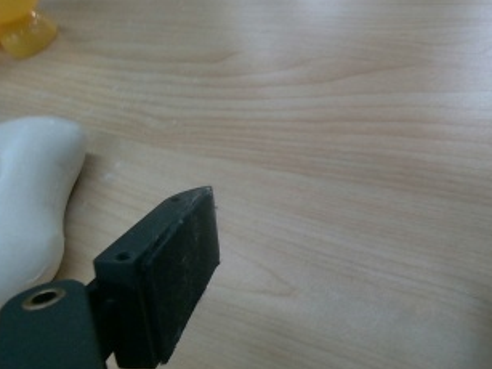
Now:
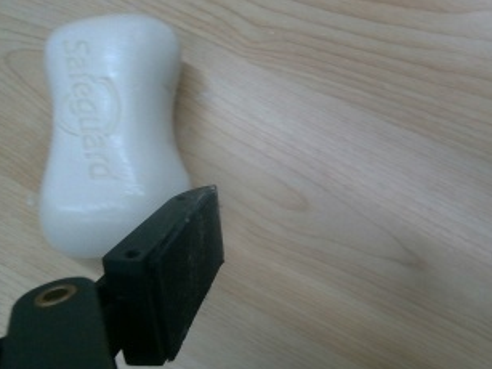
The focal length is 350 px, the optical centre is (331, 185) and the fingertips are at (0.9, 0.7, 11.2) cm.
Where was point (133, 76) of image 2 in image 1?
[23, 153]
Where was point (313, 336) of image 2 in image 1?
out of view
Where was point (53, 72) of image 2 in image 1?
out of view
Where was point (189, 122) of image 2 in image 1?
[88, 199]
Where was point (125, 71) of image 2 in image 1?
[17, 150]
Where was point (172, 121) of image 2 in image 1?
[65, 194]
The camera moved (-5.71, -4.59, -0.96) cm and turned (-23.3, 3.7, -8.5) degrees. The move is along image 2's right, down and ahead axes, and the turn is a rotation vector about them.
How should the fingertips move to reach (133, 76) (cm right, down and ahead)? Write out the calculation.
Match in image 1: (23, 153)
Lens distortion: small
Corrected for the turn = (23, 153) rotated by (23.3, -3.7, 8.5) degrees = (-57, -76)
Disparity in x = -57 − 133 = -190 px
Pixels from centre = -57 − 331 = -388 px
Depth = (focal length × move right − pixels from centre × move ahead) ÷ disparity = (350 × (-5.71) − (-388) × (-0.96)) ÷ (-190) = (-1998.5 − 372.48) ÷ (-190) = -2370.98 ÷ (-190) = 12.5 cm
Right of the camera = (x − centre x) × depth ÷ focal length = (133 − 331) × 12.5 ÷ 350 = -7.1 cm
Down from the camera = (y − centre y) × depth ÷ focal length = (76 − 185) × 12.5 ÷ 350 = -3.9 cm
Offset = (right, down, depth) − fingertips = (-7.1, -3.9, 12.5) − (0.9, 0.7, 11.2) = (-8.0, -4.6, 1.3) cm
Would closing now pinch that exact spot? no
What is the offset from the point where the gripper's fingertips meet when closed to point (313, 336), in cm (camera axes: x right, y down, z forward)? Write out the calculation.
Match in image 1: out of view, so can't triangulate
Depth by eye ≈ 12.7 cm
Right of the camera = (x − centre x) × depth ÷ focal length = (313 − 331) × 12.7 ÷ 350 = -0.7 cm
Down from the camera = (y − centre y) × depth ÷ focal length = (336 − 185) × 12.7 ÷ 350 = 5.5 cm
Offset = (right, down, depth) − fingertips = (-0.7, 5.5, 12.7) − (0.9, 0.7, 11.2) = (-1.6, 4.8, 1.5) cm
Would closing now pinch that exact spot? no
